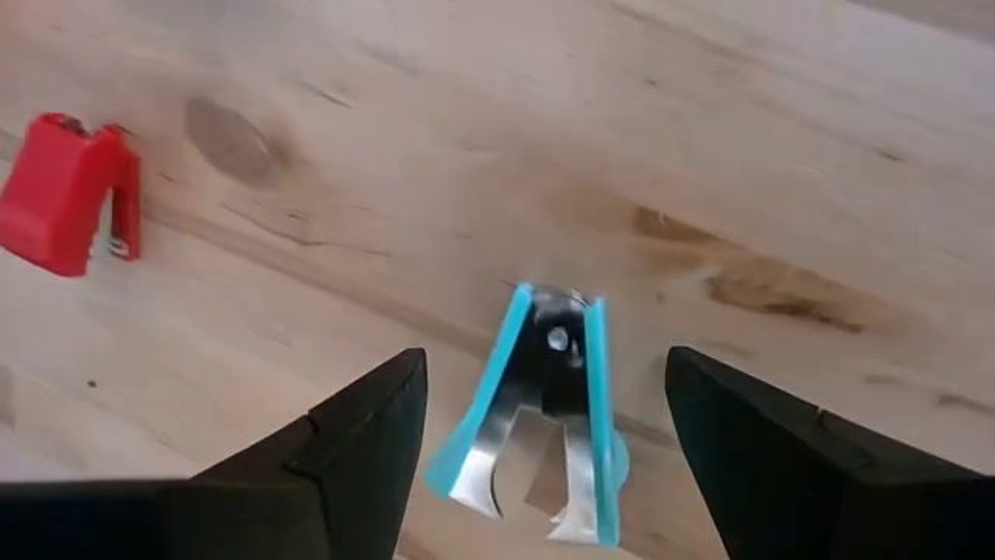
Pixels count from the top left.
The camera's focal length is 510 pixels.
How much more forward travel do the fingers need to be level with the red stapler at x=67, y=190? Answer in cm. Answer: 2.8 centimetres
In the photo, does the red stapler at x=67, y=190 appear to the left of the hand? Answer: yes
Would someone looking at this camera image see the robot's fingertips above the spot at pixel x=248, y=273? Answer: no
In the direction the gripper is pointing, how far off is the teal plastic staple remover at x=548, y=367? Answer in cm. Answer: 0.9 centimetres
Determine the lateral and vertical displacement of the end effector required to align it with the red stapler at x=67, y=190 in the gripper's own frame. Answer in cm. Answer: 12.0 centimetres to the left, then 3.3 centimetres up
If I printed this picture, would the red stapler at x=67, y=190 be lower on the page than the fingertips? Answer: no
